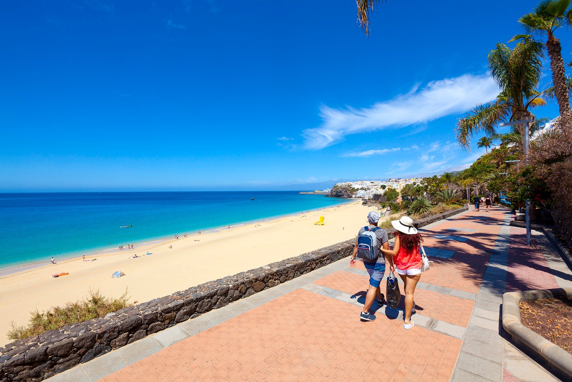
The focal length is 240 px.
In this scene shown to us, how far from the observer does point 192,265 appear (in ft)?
45.3

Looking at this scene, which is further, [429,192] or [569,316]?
[429,192]

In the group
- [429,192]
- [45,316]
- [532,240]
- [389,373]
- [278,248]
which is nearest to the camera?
[389,373]

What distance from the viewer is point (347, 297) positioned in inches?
195

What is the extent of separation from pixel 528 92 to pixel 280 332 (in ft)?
49.0

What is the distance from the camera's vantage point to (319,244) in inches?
688

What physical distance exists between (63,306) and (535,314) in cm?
1423

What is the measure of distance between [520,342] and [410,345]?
1356 mm

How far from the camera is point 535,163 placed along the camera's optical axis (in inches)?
274

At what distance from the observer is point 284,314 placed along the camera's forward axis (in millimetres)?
4391

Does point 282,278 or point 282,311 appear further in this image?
point 282,278

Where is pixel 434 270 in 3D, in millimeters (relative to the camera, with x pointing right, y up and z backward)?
(4036, -2150, -6469)

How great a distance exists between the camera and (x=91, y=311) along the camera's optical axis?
4.44 meters

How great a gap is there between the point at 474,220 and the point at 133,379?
61.0 feet

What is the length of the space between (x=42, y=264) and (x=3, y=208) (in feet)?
286

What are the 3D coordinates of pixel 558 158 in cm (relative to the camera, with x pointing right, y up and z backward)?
(699, 83, -611)

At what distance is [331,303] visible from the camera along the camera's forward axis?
187 inches

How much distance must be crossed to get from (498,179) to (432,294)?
55.4 ft

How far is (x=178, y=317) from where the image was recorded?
4.24 meters

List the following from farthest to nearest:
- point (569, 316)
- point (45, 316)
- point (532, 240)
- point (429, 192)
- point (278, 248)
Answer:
point (429, 192)
point (278, 248)
point (532, 240)
point (45, 316)
point (569, 316)

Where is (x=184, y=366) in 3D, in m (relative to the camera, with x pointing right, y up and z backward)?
(-1.33, -2.31, -3.15)

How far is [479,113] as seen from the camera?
495 inches

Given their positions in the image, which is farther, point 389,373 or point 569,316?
point 569,316
